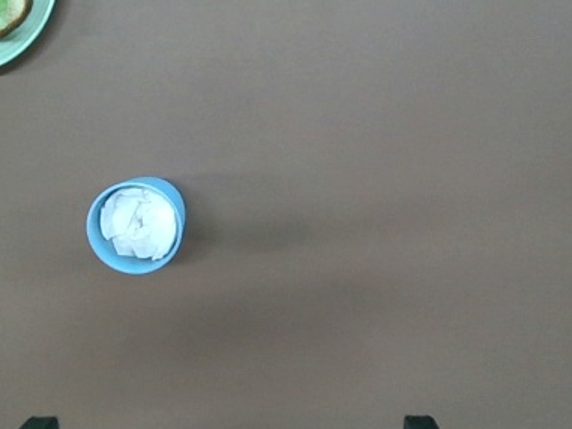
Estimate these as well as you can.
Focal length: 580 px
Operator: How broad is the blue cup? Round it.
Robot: 8 cm.
